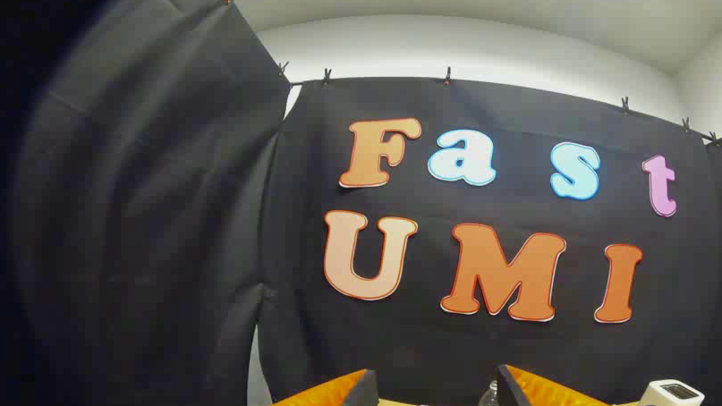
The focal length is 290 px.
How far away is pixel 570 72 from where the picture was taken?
1.12 m

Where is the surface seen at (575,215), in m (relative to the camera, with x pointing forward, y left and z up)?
(0.718, -0.670, -0.034)

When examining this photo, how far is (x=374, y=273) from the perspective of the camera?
0.90 m

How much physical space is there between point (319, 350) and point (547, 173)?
3.494ft

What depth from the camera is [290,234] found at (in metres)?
1.01

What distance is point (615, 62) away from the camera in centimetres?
103.5

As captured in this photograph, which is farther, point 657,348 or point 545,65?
point 545,65

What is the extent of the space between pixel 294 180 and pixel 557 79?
56.08 inches

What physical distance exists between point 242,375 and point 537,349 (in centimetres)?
97.8

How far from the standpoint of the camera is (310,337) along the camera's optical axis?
3.055 feet

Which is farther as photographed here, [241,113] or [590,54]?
[590,54]

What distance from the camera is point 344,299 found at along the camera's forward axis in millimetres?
914

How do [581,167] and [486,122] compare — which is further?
[486,122]

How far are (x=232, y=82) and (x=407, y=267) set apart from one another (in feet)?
3.10

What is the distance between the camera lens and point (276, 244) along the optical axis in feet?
3.25

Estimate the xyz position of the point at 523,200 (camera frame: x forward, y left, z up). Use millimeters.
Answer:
(796, -508, 16)

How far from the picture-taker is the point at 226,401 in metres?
0.65
